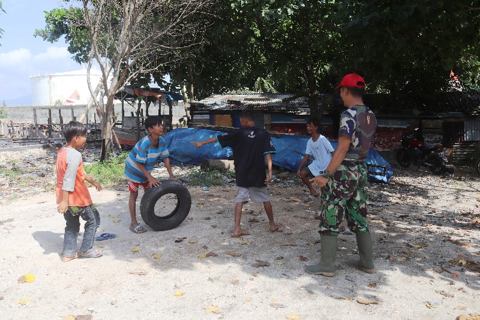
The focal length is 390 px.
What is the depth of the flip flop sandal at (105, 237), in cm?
536.7
